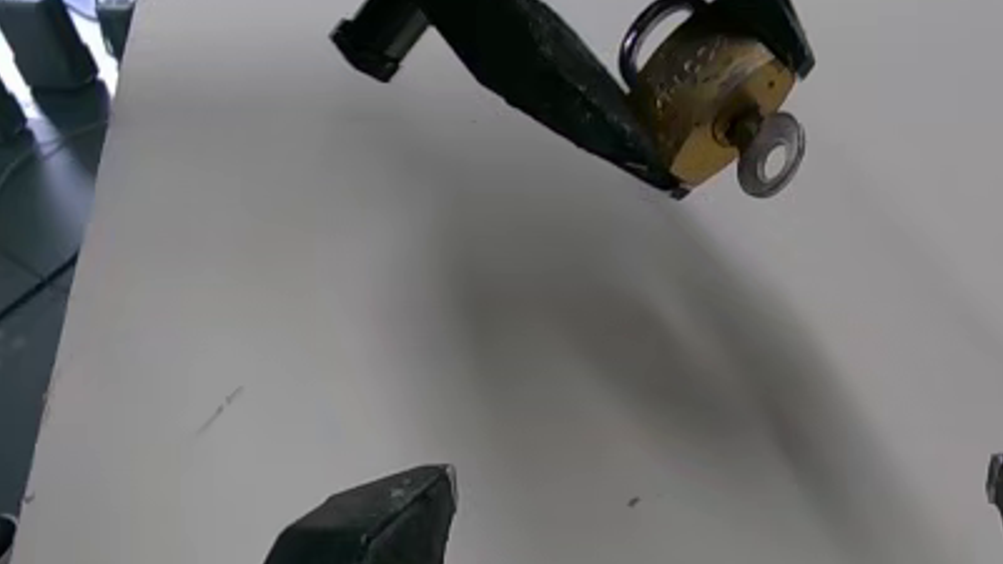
Need to know how long the small brass padlock is before moving on. Report lengths in centimetres. A rough figure will do. Write numbers in words.
five centimetres
Need depth of the small brass padlock from the camera. Report lengths in centimetres. A rough figure will do. Write numbers in words.
seventeen centimetres
